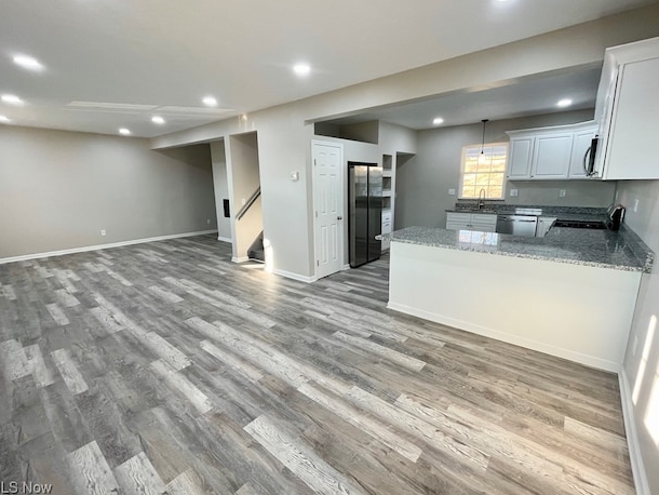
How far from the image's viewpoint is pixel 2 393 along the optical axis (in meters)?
2.21

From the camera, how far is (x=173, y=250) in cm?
678

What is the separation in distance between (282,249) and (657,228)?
421 cm

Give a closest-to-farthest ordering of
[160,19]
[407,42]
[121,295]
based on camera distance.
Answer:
[160,19], [407,42], [121,295]

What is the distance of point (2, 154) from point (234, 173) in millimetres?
4466

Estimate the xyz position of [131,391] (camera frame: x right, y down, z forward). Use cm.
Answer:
(-151, 110, 223)

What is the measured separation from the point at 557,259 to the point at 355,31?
243 cm

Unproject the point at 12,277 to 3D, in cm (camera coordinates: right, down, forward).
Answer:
(-537, 50, 492)

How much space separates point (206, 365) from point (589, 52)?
3.89 metres

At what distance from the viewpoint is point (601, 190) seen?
489 centimetres

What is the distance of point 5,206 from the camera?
18.6ft

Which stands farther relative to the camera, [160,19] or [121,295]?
[121,295]

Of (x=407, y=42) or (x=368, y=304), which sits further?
(x=368, y=304)

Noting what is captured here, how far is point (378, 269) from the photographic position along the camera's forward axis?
5097 millimetres

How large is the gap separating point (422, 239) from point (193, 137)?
5331 mm

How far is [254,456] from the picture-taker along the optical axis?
1.69 m

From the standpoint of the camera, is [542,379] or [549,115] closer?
[542,379]

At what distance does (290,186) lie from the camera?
4515 mm

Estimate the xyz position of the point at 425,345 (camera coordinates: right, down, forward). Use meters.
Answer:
(0.90, 0.92, 2.73)

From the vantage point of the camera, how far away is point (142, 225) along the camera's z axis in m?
7.53

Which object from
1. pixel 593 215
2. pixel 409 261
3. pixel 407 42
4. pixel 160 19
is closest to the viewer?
pixel 160 19

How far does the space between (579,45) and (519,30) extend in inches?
17.6

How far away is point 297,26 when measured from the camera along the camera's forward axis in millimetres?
2098
